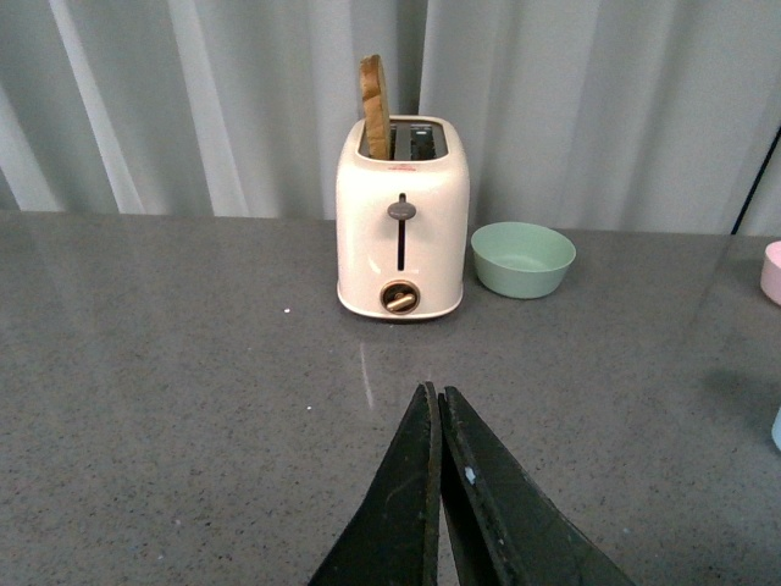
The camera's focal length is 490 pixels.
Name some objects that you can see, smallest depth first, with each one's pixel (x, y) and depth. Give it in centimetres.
cream toaster: [402, 220], 42.2 cm
bread slice: [372, 86], 46.3 cm
pink cup: [770, 278], 56.2 cm
green bowl: [524, 260], 62.5 cm
gray curtain: [660, 115], 63.4 cm

